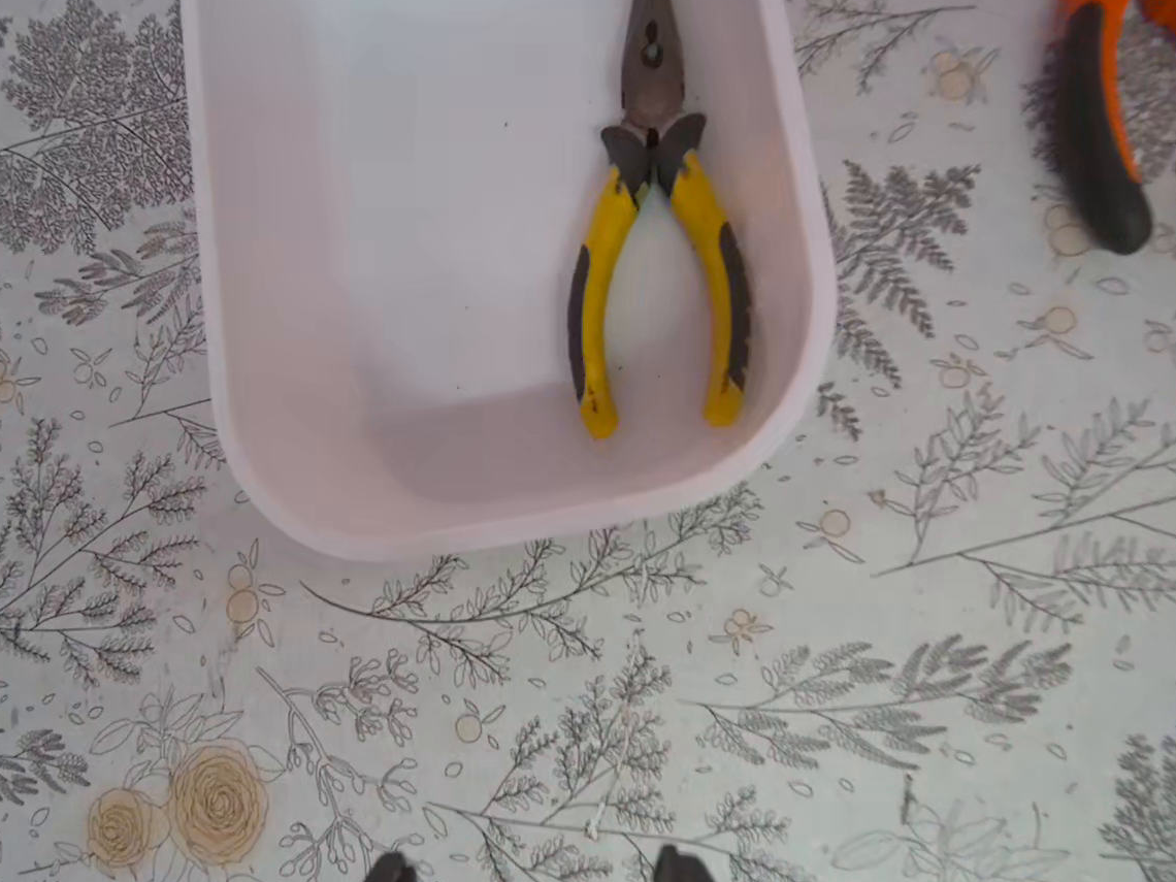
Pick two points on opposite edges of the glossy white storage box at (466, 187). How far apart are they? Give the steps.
True size ≈ 16.6 cm
Opposite edges: (198, 208), (812, 160)
Size in the image = √((812 - 198)² + (208 - 160)²) = 616 px
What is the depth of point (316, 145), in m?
0.252
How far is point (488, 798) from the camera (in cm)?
22.6
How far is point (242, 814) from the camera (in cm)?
24.1
